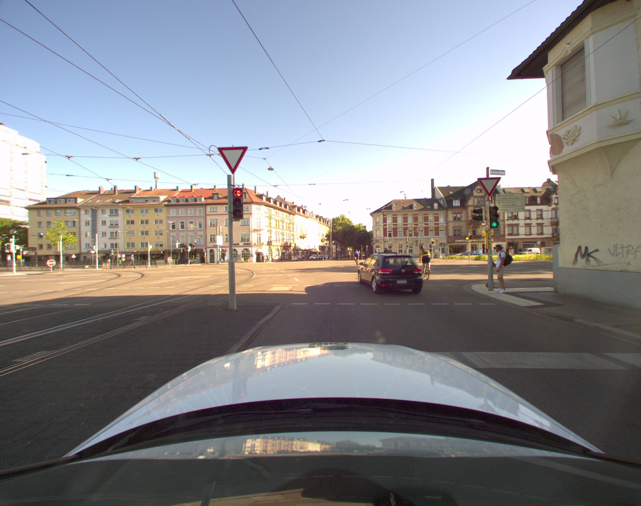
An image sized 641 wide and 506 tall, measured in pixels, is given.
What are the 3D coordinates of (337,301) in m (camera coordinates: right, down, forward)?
(0.38, 1.52, 7.37)

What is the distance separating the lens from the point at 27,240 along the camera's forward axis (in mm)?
61107

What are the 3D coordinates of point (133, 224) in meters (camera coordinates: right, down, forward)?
(-46.67, -6.51, 58.46)

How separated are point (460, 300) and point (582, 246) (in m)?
3.62

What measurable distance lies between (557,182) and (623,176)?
5.25 ft

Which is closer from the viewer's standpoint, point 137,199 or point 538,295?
point 538,295

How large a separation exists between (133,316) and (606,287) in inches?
467

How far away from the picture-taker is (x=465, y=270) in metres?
17.7

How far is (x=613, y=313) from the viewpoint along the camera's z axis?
17.2 feet

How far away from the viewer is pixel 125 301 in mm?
7626

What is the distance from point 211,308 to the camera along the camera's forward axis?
631 centimetres

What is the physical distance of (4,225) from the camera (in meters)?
65.9

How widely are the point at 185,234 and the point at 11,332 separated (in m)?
60.9

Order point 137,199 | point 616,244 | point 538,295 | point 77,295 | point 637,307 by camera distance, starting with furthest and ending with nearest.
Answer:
point 137,199 → point 77,295 → point 538,295 → point 616,244 → point 637,307

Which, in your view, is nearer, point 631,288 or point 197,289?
point 631,288

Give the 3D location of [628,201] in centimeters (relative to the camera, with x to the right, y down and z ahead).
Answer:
(733, -120, 579)

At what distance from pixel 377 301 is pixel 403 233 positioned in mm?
53247

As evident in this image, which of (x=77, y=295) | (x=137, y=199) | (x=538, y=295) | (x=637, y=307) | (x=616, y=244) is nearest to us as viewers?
(x=637, y=307)

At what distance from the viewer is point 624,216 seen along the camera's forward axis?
5883 millimetres

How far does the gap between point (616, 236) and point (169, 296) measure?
13.2m

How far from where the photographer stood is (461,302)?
723cm

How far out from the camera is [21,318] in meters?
5.72

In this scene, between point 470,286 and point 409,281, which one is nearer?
point 409,281
